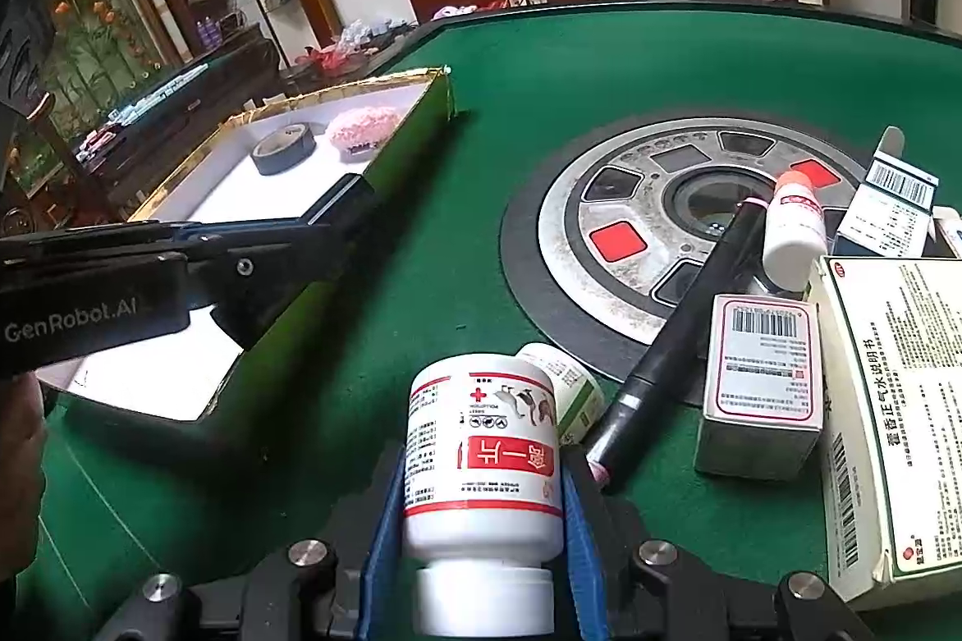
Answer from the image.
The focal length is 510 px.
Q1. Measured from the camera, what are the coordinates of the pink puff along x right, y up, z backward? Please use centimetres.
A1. -9.1, 14.3, -34.3

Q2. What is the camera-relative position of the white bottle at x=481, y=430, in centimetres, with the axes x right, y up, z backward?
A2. 0.0, -2.1, -10.1

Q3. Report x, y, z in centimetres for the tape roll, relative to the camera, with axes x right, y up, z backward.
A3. -15.8, 14.9, -37.8

